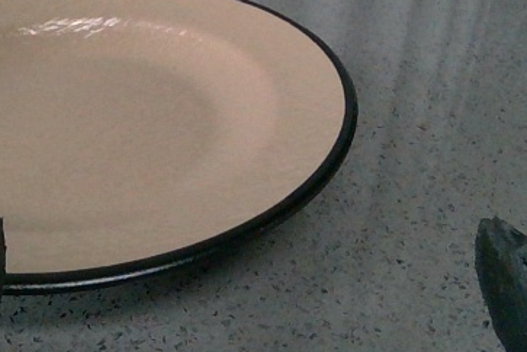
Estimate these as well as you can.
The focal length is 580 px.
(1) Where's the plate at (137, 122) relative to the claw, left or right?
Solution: For the plate at (137, 122), it's left.
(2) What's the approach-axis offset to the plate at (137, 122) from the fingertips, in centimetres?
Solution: Around 15.2 centimetres forward.
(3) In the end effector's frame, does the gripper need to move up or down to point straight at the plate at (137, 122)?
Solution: It's down in the gripper's frame.
